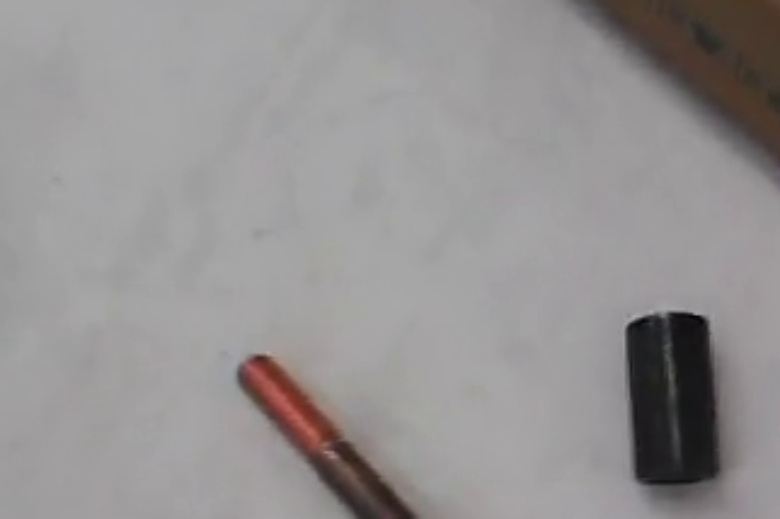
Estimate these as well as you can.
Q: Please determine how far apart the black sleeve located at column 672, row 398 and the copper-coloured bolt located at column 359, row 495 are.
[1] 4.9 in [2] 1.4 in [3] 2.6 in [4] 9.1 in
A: [3] 2.6 in
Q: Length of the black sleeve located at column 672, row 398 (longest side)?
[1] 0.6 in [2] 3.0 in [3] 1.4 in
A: [3] 1.4 in
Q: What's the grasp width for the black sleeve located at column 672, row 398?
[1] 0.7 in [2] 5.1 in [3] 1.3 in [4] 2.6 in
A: [1] 0.7 in
